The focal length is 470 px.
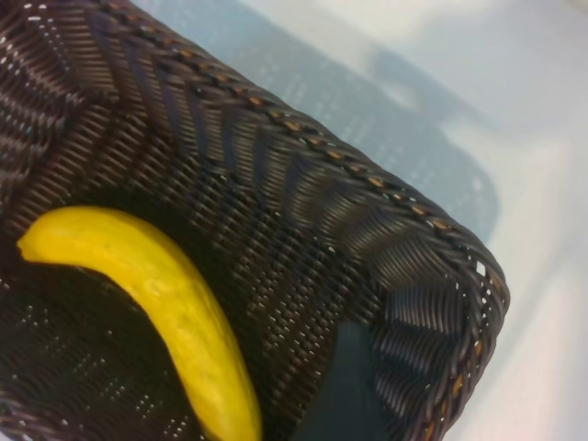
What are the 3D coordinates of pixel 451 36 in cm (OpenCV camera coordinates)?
(11.0, -12.4, 33.9)

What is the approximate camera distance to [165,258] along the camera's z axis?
0.283 m

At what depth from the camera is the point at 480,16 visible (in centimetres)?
34.1

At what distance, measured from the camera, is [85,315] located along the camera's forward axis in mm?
309

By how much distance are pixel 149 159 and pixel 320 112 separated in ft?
0.401

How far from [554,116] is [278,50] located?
0.647 feet

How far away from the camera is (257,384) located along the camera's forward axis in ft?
1.004

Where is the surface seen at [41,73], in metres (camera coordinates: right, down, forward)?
(-0.163, -0.087, 0.304)

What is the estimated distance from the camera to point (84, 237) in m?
0.280

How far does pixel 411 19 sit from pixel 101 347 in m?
0.307

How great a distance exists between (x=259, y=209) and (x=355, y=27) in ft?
0.489

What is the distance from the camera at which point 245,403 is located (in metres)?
0.280

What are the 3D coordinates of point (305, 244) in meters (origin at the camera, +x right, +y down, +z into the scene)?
(0.006, 0.023, 0.316)

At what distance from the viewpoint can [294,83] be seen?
0.335 meters

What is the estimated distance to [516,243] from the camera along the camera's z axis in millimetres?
316

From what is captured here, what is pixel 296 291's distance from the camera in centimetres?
31.2

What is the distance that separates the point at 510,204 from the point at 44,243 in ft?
0.979

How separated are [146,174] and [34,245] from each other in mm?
80
